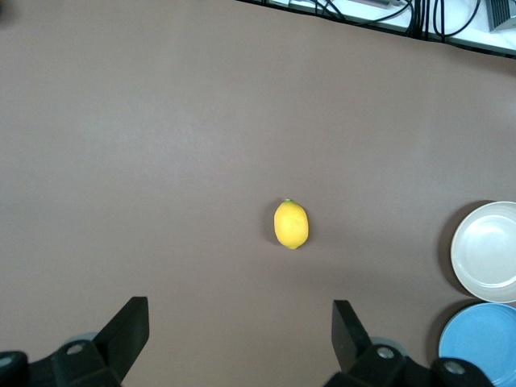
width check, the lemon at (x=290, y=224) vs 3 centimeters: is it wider Yes
